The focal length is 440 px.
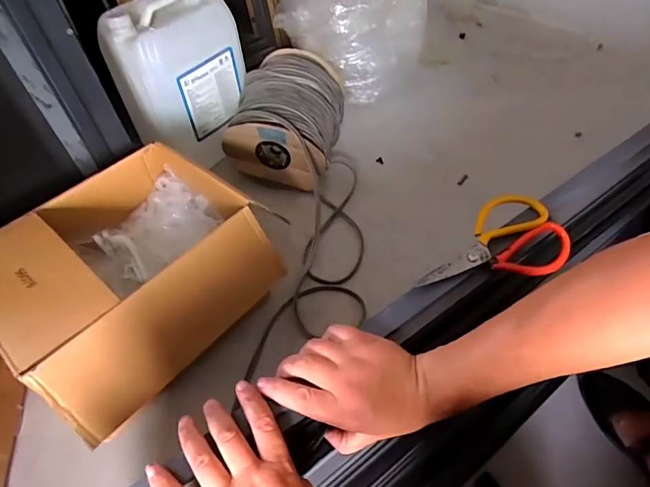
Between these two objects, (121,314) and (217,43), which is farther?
(217,43)

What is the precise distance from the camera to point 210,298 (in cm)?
70.1

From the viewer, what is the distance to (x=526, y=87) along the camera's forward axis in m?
1.501

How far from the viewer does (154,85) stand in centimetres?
101.1

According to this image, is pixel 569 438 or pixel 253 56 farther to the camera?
pixel 253 56

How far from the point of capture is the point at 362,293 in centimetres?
98.2

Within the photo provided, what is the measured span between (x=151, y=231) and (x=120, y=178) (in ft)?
0.418

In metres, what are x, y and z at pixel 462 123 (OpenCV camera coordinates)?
(0.456, -0.399, 1.462)

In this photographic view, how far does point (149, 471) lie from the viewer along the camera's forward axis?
13.79 inches

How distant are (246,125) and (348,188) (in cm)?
33.0

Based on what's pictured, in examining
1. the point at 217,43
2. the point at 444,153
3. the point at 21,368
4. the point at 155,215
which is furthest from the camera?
the point at 444,153

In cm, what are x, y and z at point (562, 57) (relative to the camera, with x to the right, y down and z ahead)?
(81.3, -63.9, 151.0)

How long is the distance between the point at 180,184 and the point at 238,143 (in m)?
0.241

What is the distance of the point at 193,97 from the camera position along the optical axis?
106.4 centimetres

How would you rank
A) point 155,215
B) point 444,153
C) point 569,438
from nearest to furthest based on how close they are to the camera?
point 569,438 < point 155,215 < point 444,153

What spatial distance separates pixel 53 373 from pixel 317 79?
33.38 inches

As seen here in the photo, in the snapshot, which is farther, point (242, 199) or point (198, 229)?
point (198, 229)

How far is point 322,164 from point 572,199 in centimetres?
66.8

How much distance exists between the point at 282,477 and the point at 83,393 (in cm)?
38.4

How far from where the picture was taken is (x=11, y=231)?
0.716m

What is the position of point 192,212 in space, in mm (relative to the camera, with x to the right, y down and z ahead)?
(-264, -61, 877)

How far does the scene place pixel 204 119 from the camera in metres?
1.122

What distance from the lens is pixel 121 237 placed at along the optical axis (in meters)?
0.838
